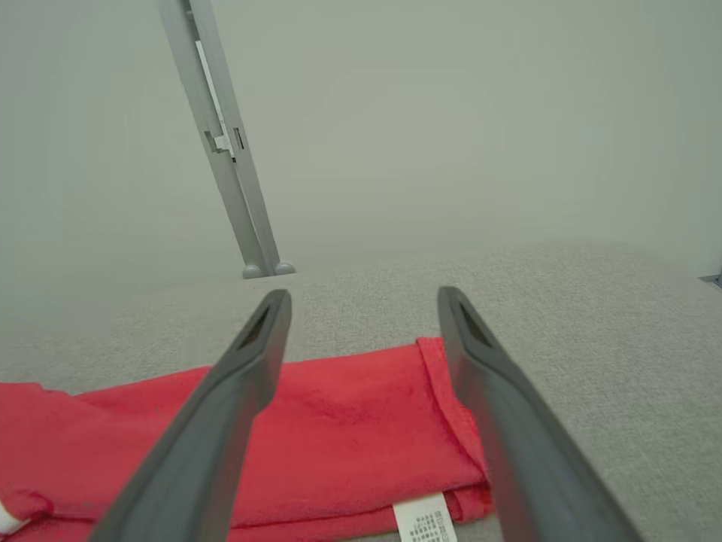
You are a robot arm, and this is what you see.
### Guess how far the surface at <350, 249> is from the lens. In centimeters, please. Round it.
74 cm

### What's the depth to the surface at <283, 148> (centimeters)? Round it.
64 cm

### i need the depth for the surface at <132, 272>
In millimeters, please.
769 mm

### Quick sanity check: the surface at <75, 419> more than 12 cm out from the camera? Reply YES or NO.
YES

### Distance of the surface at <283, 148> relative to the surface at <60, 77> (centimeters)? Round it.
39 cm

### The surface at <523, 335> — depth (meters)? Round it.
0.30 m

